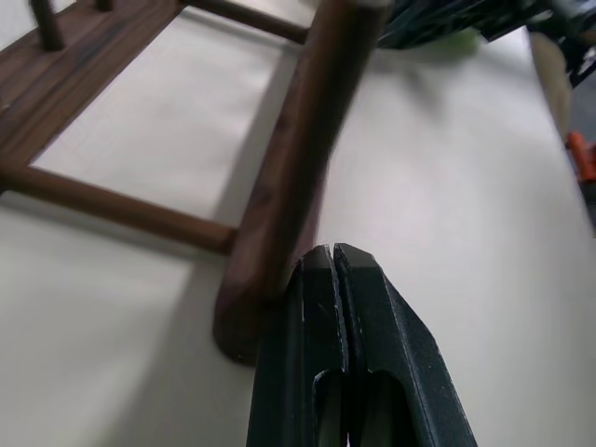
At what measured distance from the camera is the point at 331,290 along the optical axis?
7.1cm

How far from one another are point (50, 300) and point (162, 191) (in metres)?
0.05

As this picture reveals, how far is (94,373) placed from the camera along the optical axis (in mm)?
94

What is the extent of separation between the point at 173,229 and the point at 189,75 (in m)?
0.10

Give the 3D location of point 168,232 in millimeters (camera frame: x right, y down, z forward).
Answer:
(-42, 2, 119)

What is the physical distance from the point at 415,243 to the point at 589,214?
126 millimetres

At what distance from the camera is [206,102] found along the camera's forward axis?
171mm

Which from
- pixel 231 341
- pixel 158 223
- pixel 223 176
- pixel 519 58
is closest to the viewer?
pixel 231 341

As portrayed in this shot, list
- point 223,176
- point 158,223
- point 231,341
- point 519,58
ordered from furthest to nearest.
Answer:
point 519,58
point 223,176
point 158,223
point 231,341

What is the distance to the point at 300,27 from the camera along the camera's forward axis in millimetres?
222

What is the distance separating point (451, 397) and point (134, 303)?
0.286ft

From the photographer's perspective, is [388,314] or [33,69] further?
[33,69]

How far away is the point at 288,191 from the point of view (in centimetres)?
6.2

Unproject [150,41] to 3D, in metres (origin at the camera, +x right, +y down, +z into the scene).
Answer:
(-0.075, -0.095, 0.187)

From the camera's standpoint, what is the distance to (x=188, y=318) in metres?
0.11

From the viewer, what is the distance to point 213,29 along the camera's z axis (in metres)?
0.21

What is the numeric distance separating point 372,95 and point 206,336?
16.8cm

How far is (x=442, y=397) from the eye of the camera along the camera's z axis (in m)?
0.06

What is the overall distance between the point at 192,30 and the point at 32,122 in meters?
0.11

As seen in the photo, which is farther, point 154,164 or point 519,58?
point 519,58

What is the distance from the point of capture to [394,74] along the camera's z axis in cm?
23.6

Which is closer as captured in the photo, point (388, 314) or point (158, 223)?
point (388, 314)

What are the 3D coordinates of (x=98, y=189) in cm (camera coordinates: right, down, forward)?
(-6.4, -1.2, 11.9)
